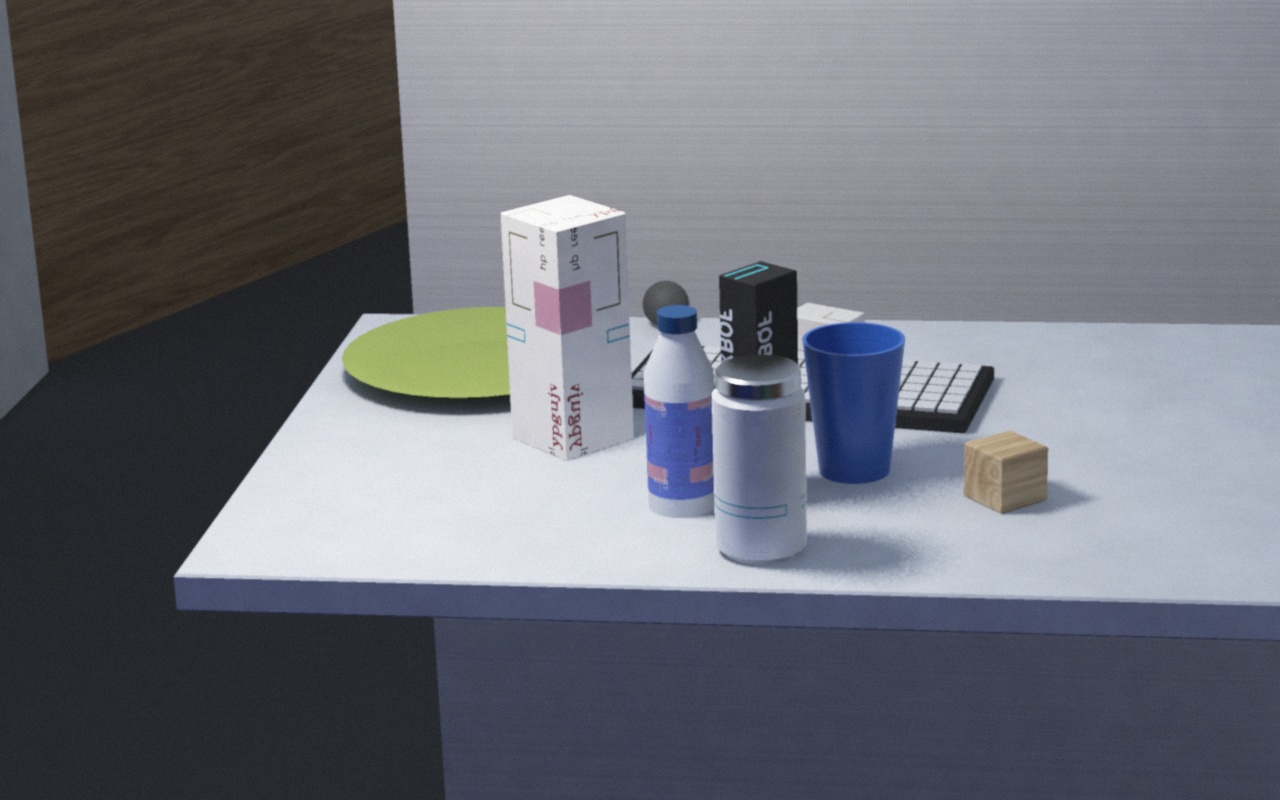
- Give the depth of the jar at (759, 459) relative to the camera.
A) 6.3 ft
B) 12.8 ft
- A
- Find which of the point at (1097, 122) and the cup at (854, 397) lies farther from the camera.
A) the cup at (854, 397)
B) the point at (1097, 122)
- B
- Along the viewing direction, how far away is the bottle at (679, 418)?
A) 4.5 ft
B) 6.6 ft
- B
- What's the camera's distance to the block at (1005, 471)?
A) 6.6 ft
B) 3.3 ft
- A
- Depth estimate for the point at (735, 295), please.
A) 28.0 ft
B) 57.6 ft
C) 13.6 ft
D) 6.6 ft
- D
- Tell me the distance from the viewpoint to the point at (114, 799).
A) 11.6 ft
B) 25.0 ft
- A
- At what distance from the camera does the point at (692, 427) appear?
A) 6.6 ft
B) 3.5 ft
C) 12.6 ft
D) 1.8 ft
- A
- Could you estimate how far the point at (805, 534) is from the camera?
A) 6.4 ft
B) 12.5 ft
- A
